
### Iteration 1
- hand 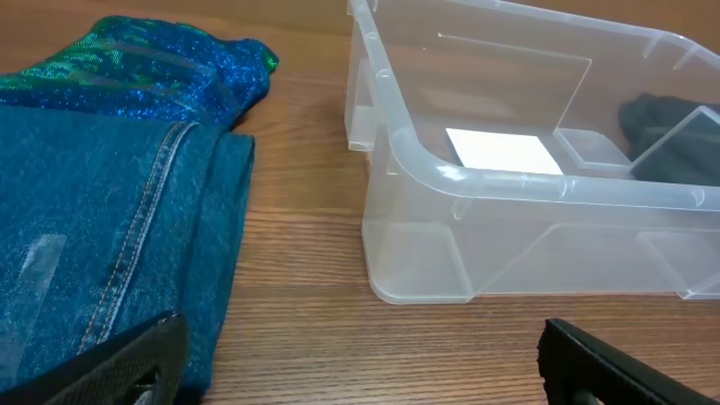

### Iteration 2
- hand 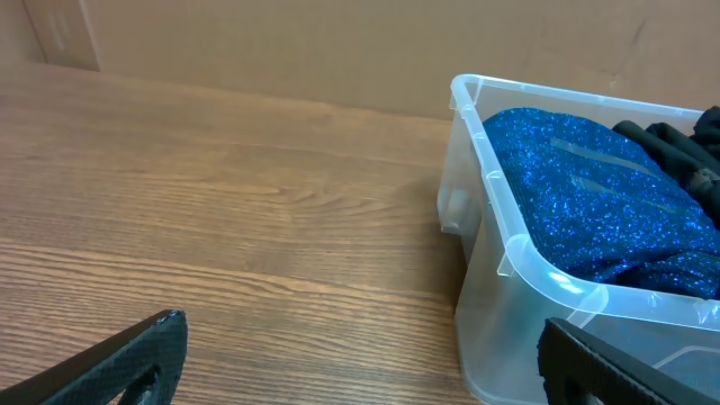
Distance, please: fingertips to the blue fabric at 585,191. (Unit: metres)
0.193 metres
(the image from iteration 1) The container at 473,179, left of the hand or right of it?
right
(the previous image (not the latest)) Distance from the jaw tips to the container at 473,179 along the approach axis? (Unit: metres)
0.072 metres
